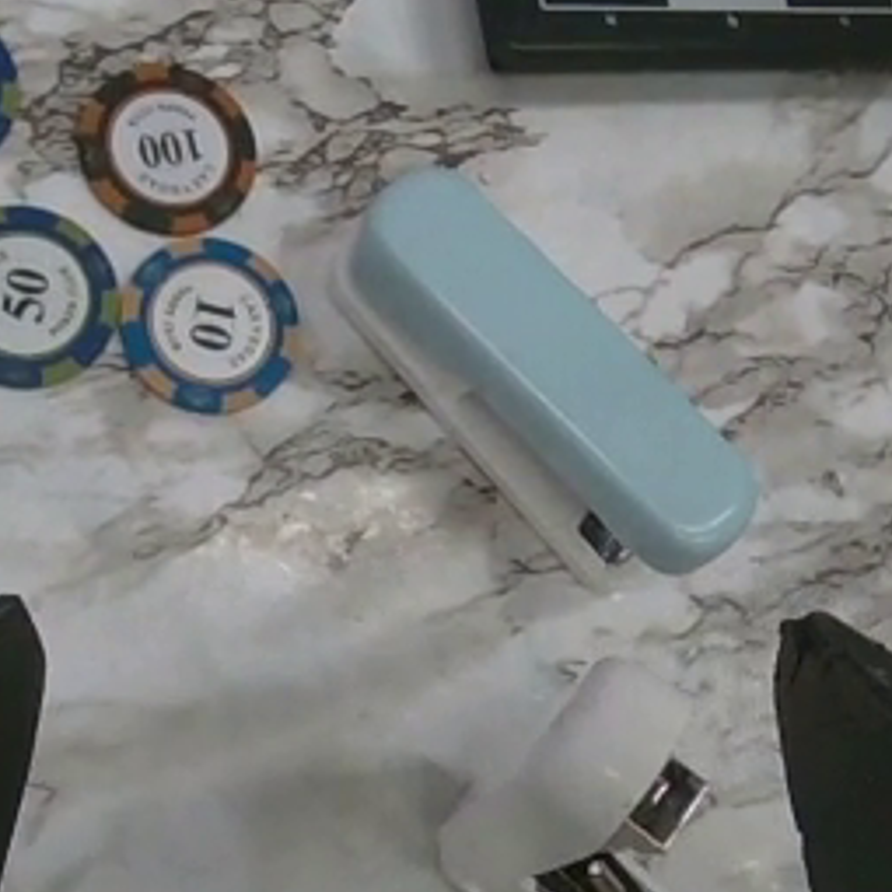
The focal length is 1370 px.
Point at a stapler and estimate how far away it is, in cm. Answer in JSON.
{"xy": [578, 428], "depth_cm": 28.2}
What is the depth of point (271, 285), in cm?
30.9
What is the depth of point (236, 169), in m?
0.310
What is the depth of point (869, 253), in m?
0.377
